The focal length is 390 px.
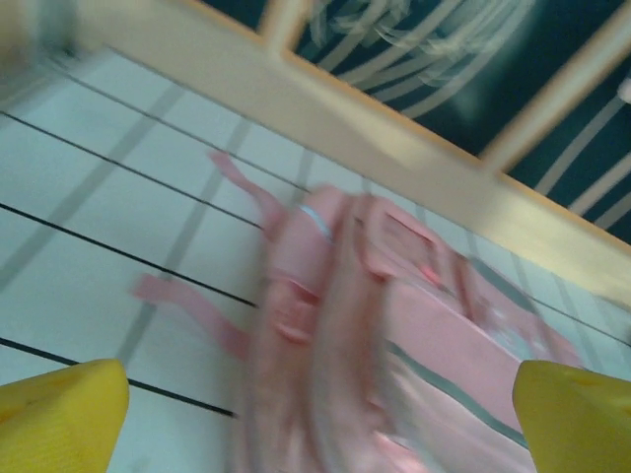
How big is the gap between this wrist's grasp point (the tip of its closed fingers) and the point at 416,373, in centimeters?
16.1

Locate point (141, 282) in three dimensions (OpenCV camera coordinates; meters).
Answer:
(-0.143, 0.036, 0.323)

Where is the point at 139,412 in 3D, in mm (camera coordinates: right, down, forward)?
(-118, 118, 262)

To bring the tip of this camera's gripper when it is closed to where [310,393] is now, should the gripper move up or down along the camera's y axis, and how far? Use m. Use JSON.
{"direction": "down", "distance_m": 0.061}

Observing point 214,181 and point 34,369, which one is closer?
point 34,369

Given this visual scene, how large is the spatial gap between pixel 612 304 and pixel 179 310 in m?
0.793

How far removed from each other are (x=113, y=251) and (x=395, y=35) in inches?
15.66

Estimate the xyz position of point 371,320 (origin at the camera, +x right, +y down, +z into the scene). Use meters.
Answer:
(0.041, 0.058, 0.275)

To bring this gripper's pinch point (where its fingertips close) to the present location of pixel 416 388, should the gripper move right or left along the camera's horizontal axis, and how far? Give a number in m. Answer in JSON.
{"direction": "right", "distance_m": 0.060}

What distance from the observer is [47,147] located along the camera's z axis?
0.367m

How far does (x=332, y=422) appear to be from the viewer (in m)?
0.222

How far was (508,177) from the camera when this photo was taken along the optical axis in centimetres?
58.0

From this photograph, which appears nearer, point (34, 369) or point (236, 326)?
point (34, 369)

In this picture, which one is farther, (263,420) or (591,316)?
(591,316)

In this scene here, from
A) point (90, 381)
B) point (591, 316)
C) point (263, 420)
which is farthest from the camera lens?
point (591, 316)

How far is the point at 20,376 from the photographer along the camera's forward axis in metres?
0.244

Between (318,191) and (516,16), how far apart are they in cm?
30.2

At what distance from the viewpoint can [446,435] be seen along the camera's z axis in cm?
22.5

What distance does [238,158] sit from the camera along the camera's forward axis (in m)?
0.492

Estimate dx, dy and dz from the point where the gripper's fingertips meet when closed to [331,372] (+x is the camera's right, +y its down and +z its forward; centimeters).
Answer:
(1.0, 5.0, 15.2)

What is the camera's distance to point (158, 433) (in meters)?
0.260

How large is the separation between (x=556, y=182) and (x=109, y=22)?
2.155 feet

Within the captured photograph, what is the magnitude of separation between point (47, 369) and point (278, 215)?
26.5cm

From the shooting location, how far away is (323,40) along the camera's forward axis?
0.482 metres

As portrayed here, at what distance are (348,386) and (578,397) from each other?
17.6cm

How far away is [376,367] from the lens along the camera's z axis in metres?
0.237

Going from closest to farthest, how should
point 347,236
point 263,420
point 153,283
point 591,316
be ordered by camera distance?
point 263,420 < point 153,283 < point 347,236 < point 591,316
